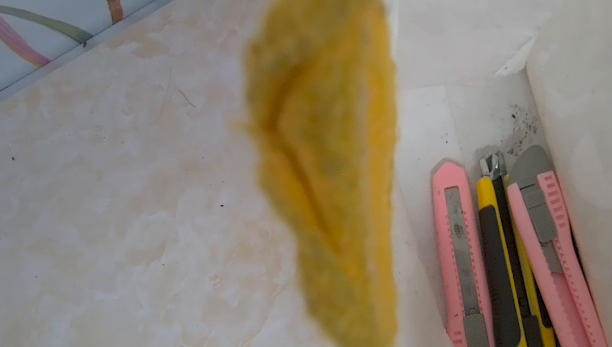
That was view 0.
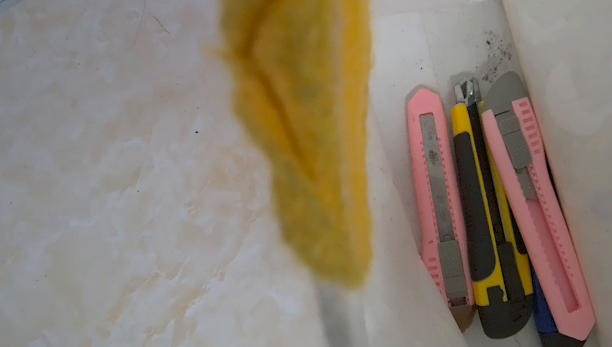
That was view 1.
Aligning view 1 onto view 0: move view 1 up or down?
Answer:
Down
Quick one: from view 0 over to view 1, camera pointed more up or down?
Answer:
Down
